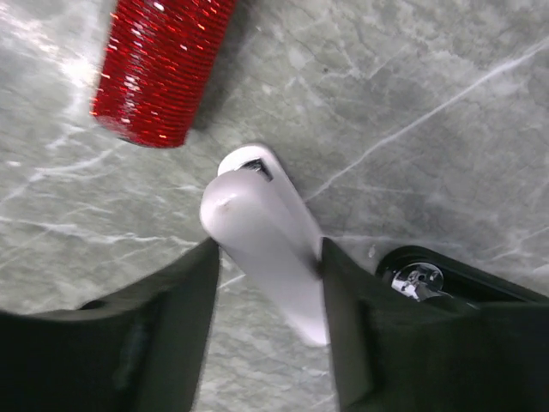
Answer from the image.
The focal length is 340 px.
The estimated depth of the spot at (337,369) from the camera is 99 millimeters.
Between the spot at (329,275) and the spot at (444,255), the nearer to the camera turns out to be the spot at (329,275).
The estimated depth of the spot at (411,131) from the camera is 163 millimeters.
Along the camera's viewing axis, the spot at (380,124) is 162 millimeters out.
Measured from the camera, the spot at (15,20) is 146 millimeters away.
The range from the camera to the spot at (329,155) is 169 millimeters.
